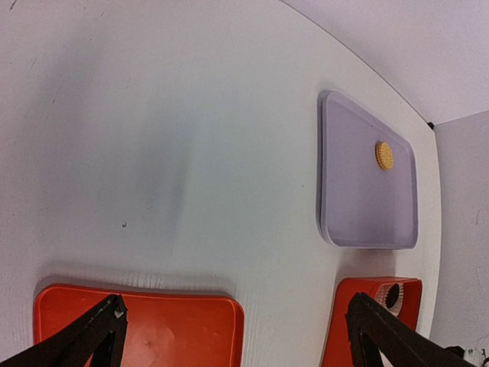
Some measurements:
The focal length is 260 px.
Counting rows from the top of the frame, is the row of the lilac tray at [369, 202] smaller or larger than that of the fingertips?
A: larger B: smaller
B
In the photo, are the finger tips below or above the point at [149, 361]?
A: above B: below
A
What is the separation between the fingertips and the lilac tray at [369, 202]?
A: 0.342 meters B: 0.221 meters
A
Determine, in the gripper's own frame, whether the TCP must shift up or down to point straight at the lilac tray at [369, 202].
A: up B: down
B
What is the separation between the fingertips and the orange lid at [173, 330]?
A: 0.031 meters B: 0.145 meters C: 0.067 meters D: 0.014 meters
B
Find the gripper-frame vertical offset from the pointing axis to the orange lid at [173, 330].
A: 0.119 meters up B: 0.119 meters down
B
